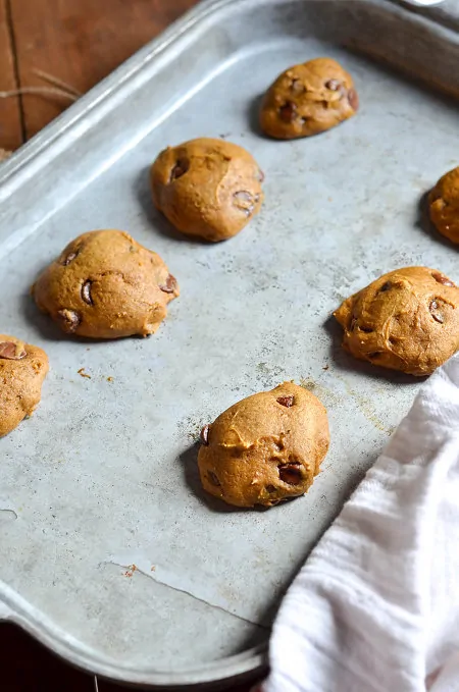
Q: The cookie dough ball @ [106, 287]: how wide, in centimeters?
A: 5.4 centimeters
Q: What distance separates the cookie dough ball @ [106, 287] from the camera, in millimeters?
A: 466 millimeters
